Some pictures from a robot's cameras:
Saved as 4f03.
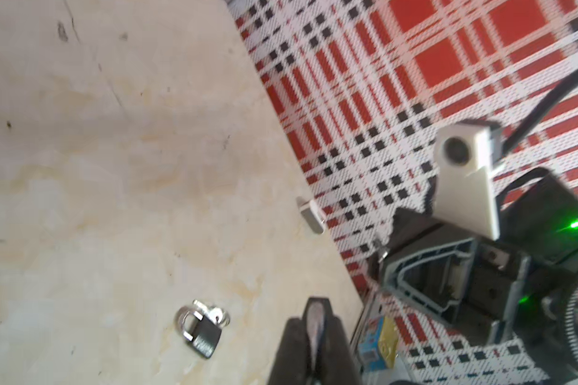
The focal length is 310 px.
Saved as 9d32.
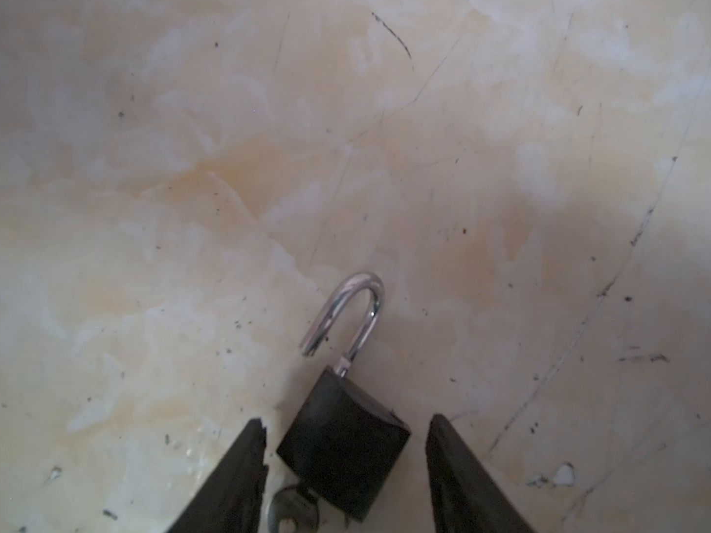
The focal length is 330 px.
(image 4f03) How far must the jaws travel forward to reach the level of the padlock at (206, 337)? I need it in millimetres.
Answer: 160
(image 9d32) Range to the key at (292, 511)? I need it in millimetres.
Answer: 103
